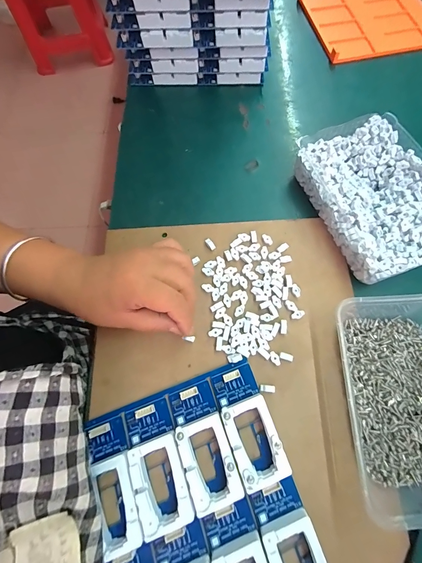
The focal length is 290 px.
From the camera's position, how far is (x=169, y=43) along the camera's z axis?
0.342 metres

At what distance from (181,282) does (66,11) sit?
2306mm

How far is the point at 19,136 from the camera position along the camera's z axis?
1.529m

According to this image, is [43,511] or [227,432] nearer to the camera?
[43,511]

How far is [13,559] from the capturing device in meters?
0.167

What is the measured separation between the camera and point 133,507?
0.242 m

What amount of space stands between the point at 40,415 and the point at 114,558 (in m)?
0.133

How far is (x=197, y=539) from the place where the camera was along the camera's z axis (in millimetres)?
245

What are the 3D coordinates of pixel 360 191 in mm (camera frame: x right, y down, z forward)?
(166, -100, 303)

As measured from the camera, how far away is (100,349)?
0.972ft

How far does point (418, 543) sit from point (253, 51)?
527mm

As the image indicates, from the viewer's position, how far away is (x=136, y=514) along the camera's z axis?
0.240 m

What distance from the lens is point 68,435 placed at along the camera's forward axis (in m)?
0.201

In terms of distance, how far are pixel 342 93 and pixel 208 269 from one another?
331 mm

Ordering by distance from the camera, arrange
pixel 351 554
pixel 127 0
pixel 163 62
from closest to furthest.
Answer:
1. pixel 351 554
2. pixel 127 0
3. pixel 163 62

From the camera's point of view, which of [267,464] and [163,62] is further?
[163,62]

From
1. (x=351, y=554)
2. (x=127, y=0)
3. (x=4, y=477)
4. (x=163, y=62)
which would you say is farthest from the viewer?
(x=163, y=62)

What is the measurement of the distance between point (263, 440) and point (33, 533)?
0.552ft

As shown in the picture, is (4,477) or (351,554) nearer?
(4,477)

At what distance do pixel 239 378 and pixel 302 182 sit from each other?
227mm

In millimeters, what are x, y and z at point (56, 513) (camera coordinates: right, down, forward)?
(-95, 142, 197)

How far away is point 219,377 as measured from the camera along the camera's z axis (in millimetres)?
278

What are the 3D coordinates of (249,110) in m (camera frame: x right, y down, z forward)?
(0.054, -0.236, 0.379)
